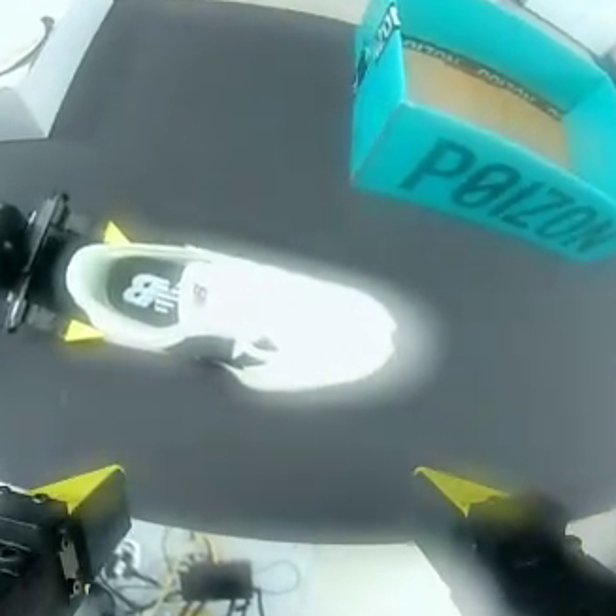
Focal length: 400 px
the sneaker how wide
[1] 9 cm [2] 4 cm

[1] 9 cm

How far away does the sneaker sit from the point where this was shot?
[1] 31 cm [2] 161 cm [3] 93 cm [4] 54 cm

[1] 31 cm

